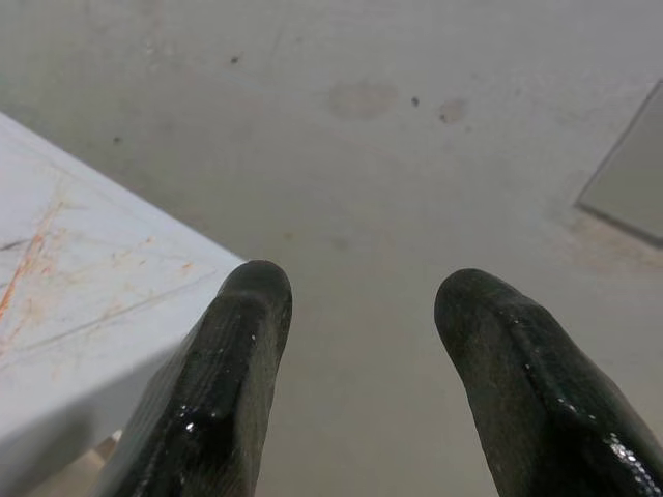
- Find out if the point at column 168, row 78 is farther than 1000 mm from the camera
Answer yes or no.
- no
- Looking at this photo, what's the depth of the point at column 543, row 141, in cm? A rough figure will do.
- approximately 39 cm
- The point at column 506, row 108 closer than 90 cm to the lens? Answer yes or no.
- yes
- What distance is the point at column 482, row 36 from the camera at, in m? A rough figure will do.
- approximately 0.39 m
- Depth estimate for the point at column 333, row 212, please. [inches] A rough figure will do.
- approximately 20 in
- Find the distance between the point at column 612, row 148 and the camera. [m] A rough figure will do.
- approximately 0.37 m
